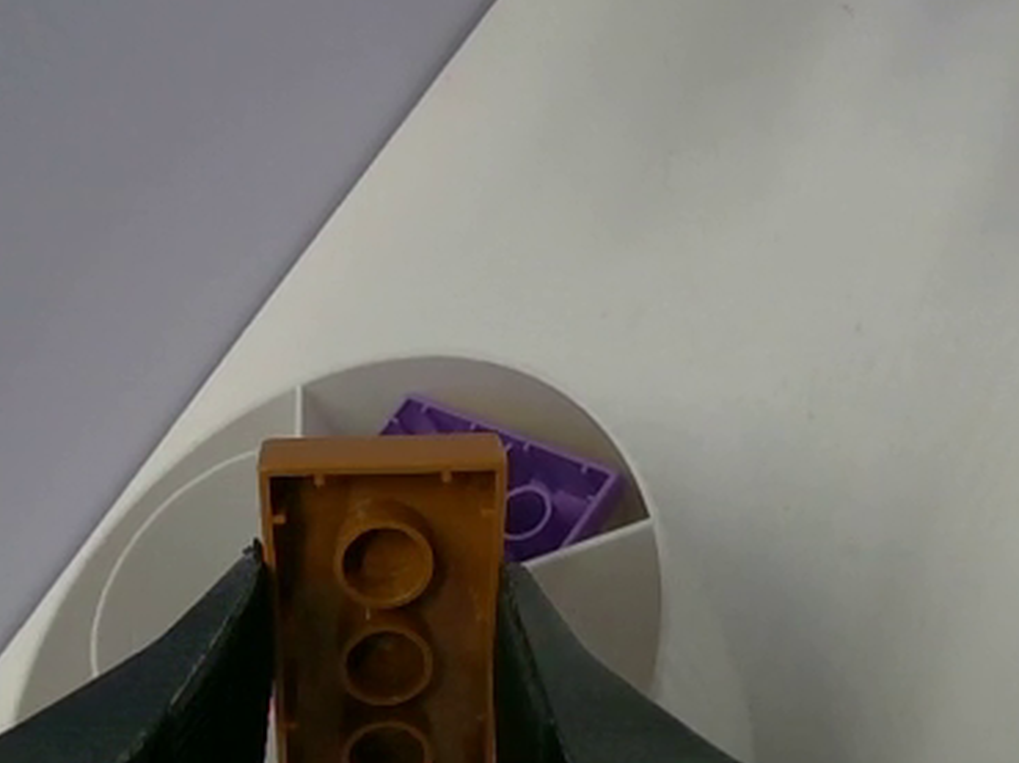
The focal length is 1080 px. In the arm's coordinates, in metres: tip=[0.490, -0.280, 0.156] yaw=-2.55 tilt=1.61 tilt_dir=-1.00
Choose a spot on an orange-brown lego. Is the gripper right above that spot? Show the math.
Orange-brown lego: pixel (384, 645)
Going straight down, the gripper lands at: (385, 586)
Gap right in the image ≈ -0.002 m
Gap up in the image ≈ -0.007 m
Image right, in the arm's axes = (cos(yaw), sin(yaw)) = (cos(-2.55), sin(-2.55)) = (-0.830, -0.558)
Image up, in the arm's axes = (-sin(yaw), cos(yaw)) = (0.558, -0.830)
Move = gap right * image right + gap up * image up = -0.002 * (-0.830, -0.558) + (-0.007) * (0.558, -0.830) = (-0.002, 0.007) m
New position = tip + move = (0.490, -0.280) + (-0.002, 0.007) = (0.488, -0.273) m
Length of the move = sqrt((-0.002)^2 + 0.007^2) = 0.007 m
Lined up (within 0.02 m)? 0.007 < 0.02, so yes
